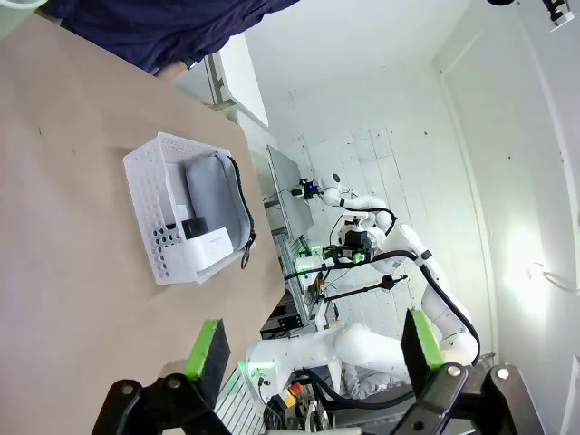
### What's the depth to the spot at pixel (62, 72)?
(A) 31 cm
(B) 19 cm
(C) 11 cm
(A)

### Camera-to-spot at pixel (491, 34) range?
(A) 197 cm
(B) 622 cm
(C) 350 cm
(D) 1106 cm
(A)

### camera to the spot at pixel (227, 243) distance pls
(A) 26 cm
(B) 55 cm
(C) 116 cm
(B)

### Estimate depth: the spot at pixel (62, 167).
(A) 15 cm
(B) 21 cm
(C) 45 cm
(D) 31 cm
(D)

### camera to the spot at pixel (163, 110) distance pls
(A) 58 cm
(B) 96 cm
(A)

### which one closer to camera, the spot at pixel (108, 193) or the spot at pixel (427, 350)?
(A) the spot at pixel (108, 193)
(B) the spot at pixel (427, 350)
(B)

